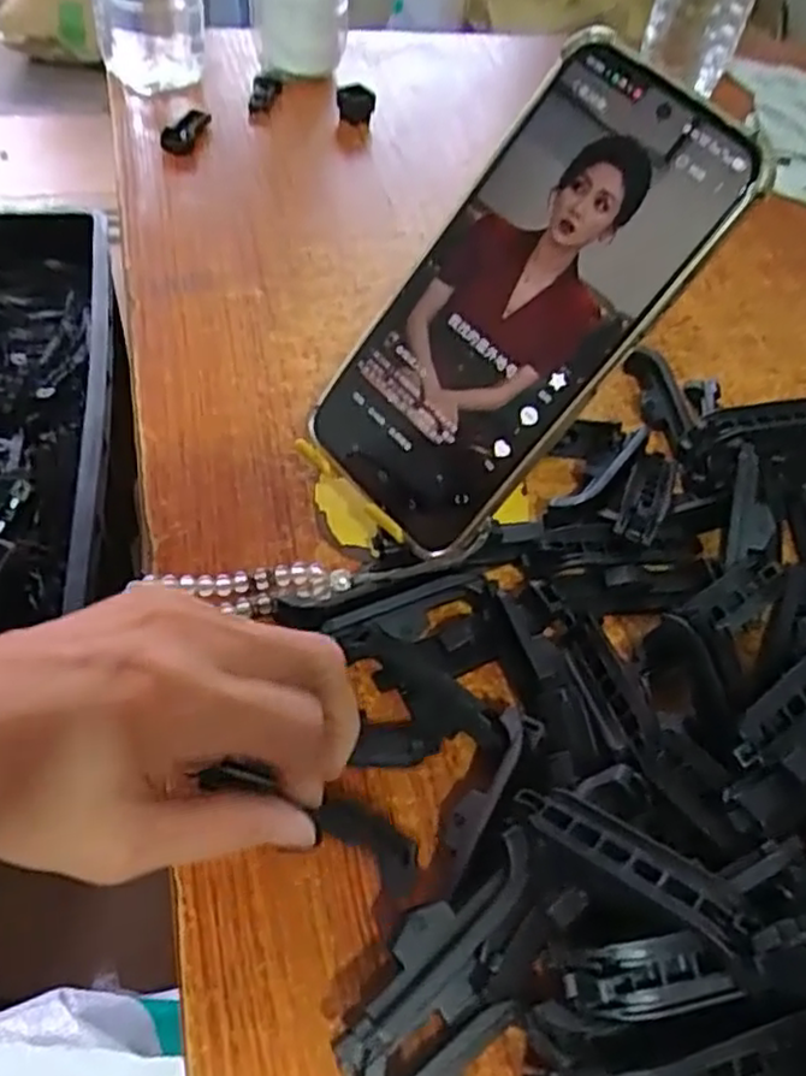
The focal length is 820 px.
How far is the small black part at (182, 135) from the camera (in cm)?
50.7
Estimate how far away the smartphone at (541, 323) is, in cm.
28.2
